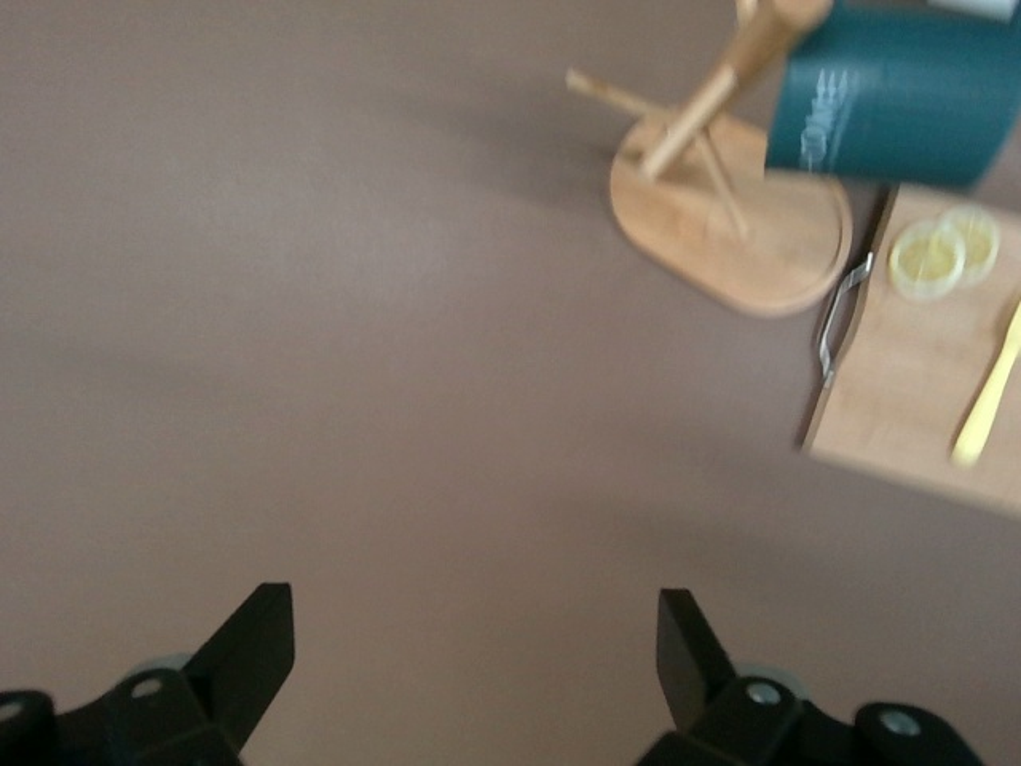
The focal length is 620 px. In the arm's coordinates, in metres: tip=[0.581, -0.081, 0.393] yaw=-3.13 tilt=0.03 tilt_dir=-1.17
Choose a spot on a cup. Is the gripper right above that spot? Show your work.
Cup: at (894, 104)
Going straight down, the gripper lands at: (509, 430)
Error right in the image: about 0.185 m
Error up in the image: about 0.183 m
Image right, in the arm's axes = (cos(yaw), sin(yaw)) = (cos(-3.13), sin(-3.13)) = (-1.000, -0.012)
Image up, in the arm's axes = (-sin(yaw), cos(yaw)) = (0.012, -1.000)
Move = error right * image right + error up * image up = 0.185 * (-1.000, -0.012) + 0.183 * (0.012, -1.000) = (-0.183, -0.185) m
New position = tip + move = (0.581, -0.081) + (-0.183, -0.185) = (0.398, -0.266) m
Length of the move = sqrt((-0.183)^2 + (-0.185)^2) = 0.260 m
Lined up (within 0.02 m)? 0.260 >= 0.02, so no
